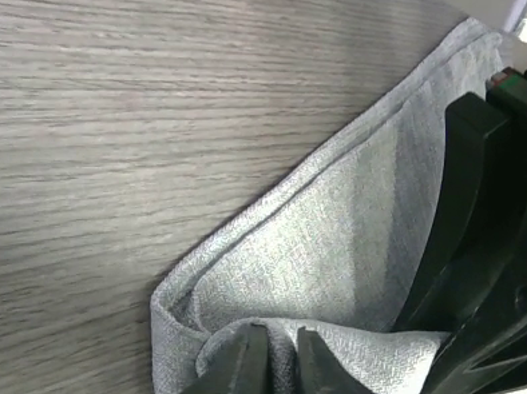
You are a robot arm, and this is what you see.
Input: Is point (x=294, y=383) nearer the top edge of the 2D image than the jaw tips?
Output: No.
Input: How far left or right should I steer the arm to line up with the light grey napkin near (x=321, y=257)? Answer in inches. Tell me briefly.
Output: About 0.6 inches to the right, I think.
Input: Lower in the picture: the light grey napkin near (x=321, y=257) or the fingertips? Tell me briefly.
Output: In the picture, the fingertips appear lower than the light grey napkin near (x=321, y=257).
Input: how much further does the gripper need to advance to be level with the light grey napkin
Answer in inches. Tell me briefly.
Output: About 2.0 inches along the axis.
